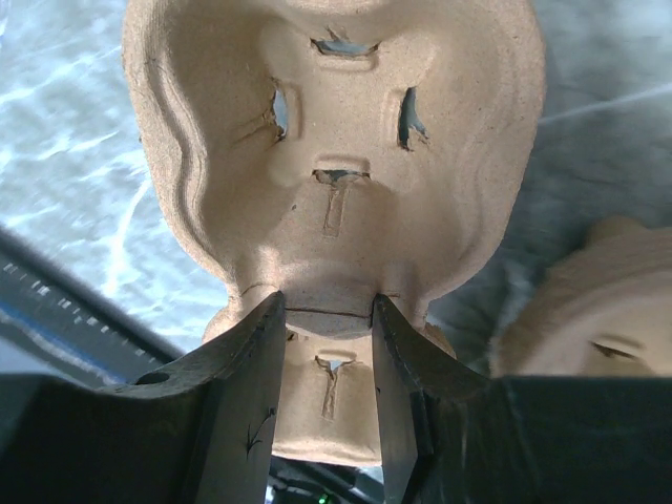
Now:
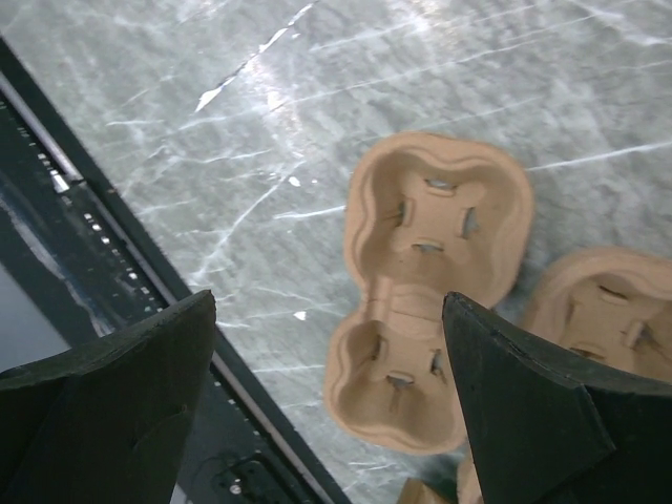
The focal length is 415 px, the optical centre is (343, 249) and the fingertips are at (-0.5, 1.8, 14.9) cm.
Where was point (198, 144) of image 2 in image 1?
[21, 133]
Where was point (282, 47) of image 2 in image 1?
out of view
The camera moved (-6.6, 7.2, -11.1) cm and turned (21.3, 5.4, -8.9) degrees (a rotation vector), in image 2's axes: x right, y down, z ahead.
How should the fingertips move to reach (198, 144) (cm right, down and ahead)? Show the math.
Match in image 1: (21, 133)
Lens distortion: small
Without the rotation = (21, 133) rotated by (-21.3, -5.4, 8.9) degrees = (-15, 235)
Parallax in x = -15 - 198 = -213 px
Pixels from centre = -15 - 343 = -358 px
Depth = (focal length × move right - pixels from centre × move ahead) / parallax = (415 × (-6.6) - (-358) × (-11.1)) / (-213) = (-2739 - 3973.8) / (-213) = -6712.8 / (-213) = 31.5 cm
Right of the camera ≈ -11.1 cm
Down from the camera ≈ -8.1 cm
From the fingertips = (right, down, depth) - fingertips = (-11.1, -8.1, 31.5) - (-0.5, 1.8, 14.9) = (-10.6, -9.9, 16.6) cm
Between the fingers? no
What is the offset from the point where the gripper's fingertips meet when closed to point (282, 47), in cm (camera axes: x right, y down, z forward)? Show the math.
Match in image 1: out of view, so can't triangulate
Depth by eye ≈ 27.7 cm
Right of the camera = (x - centre x) × depth / focal length = (282 - 343) × 27.7 / 415 = -4.1 cm
Down from the camera = (y - centre y) × depth / focal length = (47 - 249) × 27.7 / 415 = -13.5 cm
From the fingertips = (right, down, depth) - fingertips = (-4.1, -13.5, 27.7) - (-0.5, 1.8, 14.9) = (-3.6, -15.3, 12.8) cm
Between the fingers? no
